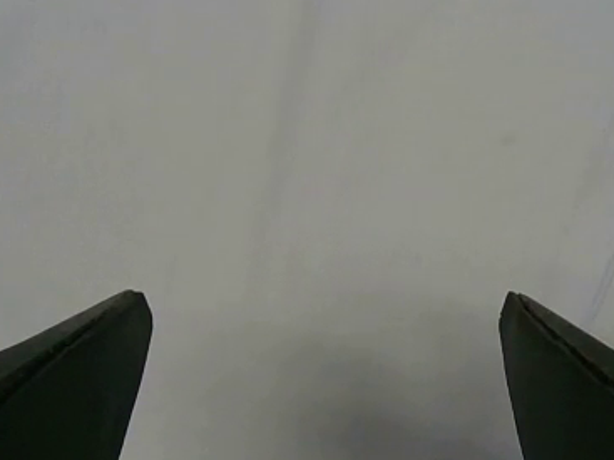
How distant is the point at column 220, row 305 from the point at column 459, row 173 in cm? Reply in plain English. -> The straight-line distance between the point at column 459, row 173 and the point at column 220, row 305 is 11.1 cm.
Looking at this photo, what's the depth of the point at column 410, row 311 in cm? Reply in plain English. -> The point at column 410, row 311 has a depth from the camera of 25.6 cm.
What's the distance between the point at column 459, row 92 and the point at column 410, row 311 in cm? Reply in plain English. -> Straight-line distance, the point at column 459, row 92 to the point at column 410, row 311: 8.8 cm.
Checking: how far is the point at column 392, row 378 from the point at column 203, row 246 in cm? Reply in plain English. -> In the real scene, the point at column 392, row 378 and the point at column 203, row 246 are separated by 9.4 cm, point to point.
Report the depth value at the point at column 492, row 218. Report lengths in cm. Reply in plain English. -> The depth of the point at column 492, row 218 is 25.0 cm.
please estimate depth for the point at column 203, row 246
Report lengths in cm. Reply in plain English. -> The depth of the point at column 203, row 246 is 27.6 cm.
